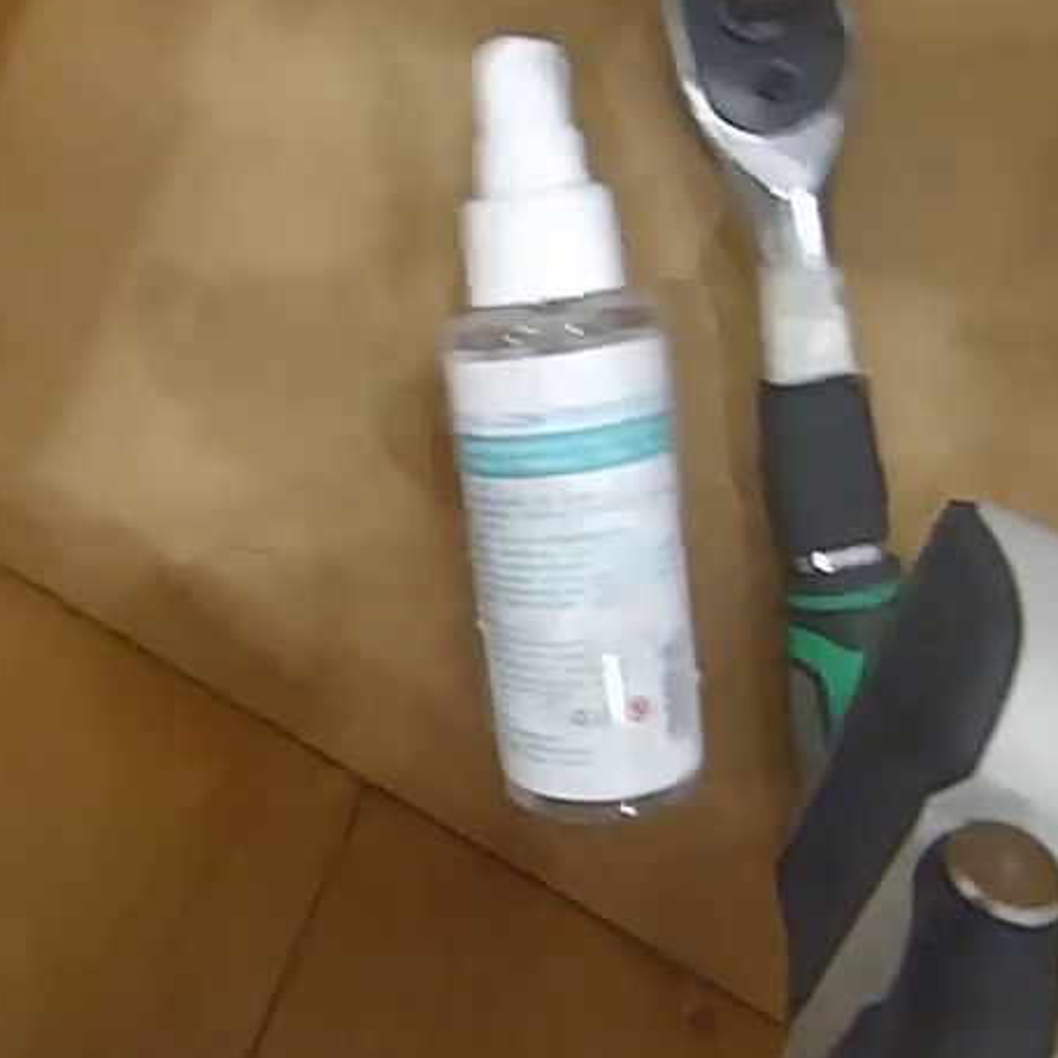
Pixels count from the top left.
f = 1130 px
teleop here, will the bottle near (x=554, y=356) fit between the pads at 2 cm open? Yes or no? No
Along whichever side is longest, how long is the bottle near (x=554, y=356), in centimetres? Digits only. 14.5
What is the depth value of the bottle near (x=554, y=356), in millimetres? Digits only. 193
